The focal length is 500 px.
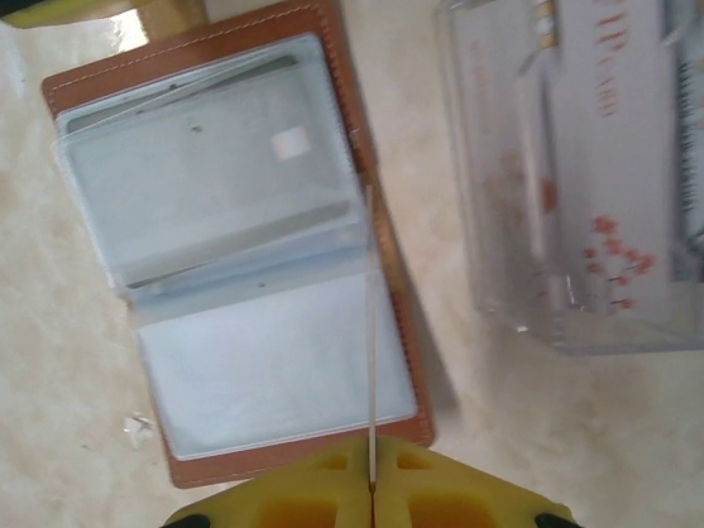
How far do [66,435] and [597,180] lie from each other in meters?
0.229

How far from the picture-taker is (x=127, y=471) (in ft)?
0.712

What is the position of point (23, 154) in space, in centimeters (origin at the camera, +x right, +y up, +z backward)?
(-12.0, 4.0, -18.6)

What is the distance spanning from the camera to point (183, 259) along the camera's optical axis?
0.175 m

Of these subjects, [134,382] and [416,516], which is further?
[134,382]

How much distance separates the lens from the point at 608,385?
0.596 feet

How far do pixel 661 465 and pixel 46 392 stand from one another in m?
0.253

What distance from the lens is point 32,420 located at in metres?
0.216

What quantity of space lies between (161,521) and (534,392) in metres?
0.173

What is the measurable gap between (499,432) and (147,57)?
0.610ft

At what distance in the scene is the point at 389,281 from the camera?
0.178 meters

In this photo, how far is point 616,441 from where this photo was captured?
0.613 feet

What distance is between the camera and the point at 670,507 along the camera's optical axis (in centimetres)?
19.1

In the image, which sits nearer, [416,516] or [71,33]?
[416,516]

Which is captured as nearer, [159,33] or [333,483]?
[333,483]

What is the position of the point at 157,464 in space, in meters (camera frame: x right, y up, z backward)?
(-0.084, -0.086, -0.214)

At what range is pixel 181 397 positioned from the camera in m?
0.181

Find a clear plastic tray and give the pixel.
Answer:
[511,257]
